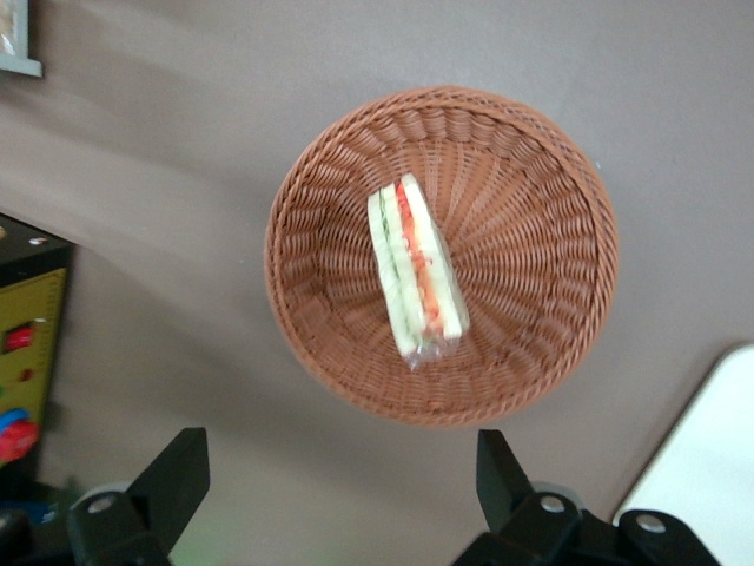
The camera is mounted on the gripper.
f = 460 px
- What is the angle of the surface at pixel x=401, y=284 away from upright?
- 45 degrees.
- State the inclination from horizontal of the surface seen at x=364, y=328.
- 2 degrees.
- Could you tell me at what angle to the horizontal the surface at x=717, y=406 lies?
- 1 degree.
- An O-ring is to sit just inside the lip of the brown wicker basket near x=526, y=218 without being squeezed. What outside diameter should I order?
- 27 centimeters.
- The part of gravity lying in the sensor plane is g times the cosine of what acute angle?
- 72 degrees.
